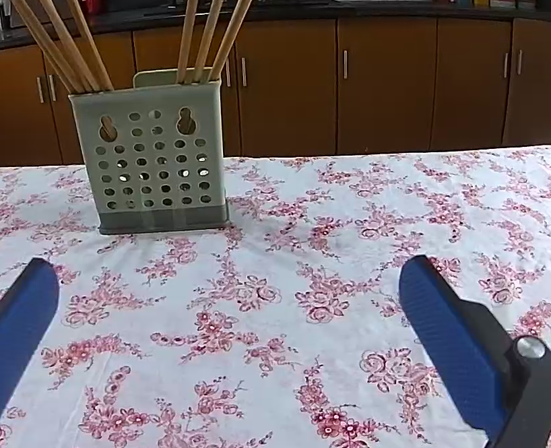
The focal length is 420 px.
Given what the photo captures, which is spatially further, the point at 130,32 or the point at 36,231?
the point at 130,32

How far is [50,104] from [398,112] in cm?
140.1

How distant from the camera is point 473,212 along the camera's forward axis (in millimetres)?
407

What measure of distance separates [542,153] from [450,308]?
58.2cm

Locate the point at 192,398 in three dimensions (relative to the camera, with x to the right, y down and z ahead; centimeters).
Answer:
(-4.7, 10.8, 23.4)

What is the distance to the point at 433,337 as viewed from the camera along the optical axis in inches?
4.01

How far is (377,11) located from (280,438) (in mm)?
1491

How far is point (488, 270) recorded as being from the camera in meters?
0.326

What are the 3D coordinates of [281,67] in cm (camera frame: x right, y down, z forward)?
(3.0, -56.7, 143.8)

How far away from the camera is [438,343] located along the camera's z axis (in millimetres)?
99

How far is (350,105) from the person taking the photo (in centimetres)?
153.6

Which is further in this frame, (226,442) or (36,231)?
(36,231)

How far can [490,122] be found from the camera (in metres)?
1.613

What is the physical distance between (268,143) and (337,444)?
145.9 centimetres

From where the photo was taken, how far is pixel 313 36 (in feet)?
4.545

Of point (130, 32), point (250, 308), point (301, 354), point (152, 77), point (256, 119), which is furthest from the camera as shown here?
point (256, 119)

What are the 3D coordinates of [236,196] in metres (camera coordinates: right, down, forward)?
(-0.043, -0.030, 0.450)

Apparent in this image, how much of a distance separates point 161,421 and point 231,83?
1.393 meters

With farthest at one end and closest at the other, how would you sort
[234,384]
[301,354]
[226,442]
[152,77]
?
[152,77] → [301,354] → [234,384] → [226,442]

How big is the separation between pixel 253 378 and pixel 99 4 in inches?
78.47

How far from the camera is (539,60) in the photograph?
58.00 inches

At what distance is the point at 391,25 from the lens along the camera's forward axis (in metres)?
1.378

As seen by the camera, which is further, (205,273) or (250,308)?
(205,273)
